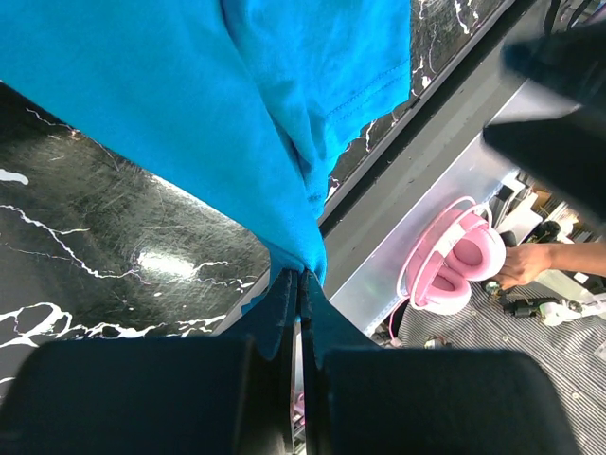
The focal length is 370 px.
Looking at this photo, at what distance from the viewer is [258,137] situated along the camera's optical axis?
134 mm

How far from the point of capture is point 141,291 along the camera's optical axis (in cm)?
19.6

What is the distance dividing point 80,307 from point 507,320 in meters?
0.903

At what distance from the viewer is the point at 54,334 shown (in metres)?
0.172

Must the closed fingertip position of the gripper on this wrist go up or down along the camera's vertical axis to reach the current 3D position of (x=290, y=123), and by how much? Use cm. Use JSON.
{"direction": "up", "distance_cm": 6.3}

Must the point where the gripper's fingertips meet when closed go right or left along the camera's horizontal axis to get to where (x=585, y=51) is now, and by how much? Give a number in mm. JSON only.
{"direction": "right", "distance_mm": 89}

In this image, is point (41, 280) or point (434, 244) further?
point (434, 244)

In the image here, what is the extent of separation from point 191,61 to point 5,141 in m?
0.060

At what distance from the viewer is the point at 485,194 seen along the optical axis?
26.14 inches

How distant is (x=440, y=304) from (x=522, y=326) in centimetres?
40.7

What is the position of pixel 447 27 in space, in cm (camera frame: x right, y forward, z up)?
(9.1, 23.2, 12.9)

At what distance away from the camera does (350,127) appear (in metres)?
0.201

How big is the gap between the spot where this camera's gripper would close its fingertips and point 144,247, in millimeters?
80

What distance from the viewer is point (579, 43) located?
0.114 meters

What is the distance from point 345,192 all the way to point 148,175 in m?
0.164

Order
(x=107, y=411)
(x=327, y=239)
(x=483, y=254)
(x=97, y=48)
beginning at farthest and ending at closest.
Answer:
(x=483, y=254)
(x=327, y=239)
(x=97, y=48)
(x=107, y=411)

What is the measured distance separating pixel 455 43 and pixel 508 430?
0.920ft

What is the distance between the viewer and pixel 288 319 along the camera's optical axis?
3.55 inches

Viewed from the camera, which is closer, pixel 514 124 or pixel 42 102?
pixel 42 102

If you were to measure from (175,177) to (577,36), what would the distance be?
0.471 feet

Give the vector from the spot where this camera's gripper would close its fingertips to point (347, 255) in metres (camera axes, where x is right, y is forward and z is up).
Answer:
(0.044, 0.218, -0.005)

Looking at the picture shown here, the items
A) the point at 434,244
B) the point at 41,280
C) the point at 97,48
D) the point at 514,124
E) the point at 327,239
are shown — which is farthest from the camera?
the point at 434,244

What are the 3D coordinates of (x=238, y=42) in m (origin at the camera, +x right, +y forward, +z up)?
(-0.023, 0.127, 0.065)

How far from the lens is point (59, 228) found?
0.456 ft

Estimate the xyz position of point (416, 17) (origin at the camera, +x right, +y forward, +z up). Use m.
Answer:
(0.062, 0.203, 0.119)

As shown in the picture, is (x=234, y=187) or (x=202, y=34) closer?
(x=202, y=34)

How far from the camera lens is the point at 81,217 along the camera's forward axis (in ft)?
0.467
